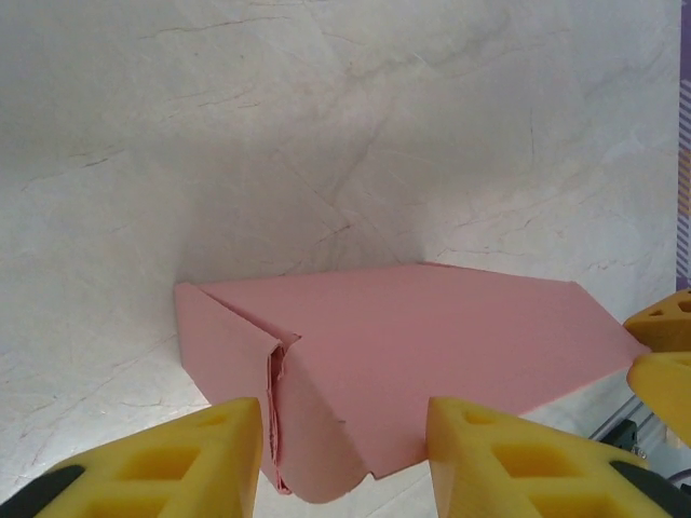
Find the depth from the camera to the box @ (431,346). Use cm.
Approximately 13.0cm.
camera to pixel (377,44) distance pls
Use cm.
Approximately 23.8cm.
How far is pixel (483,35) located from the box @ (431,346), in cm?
Approximately 24.8cm.
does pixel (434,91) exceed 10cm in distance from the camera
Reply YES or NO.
YES.
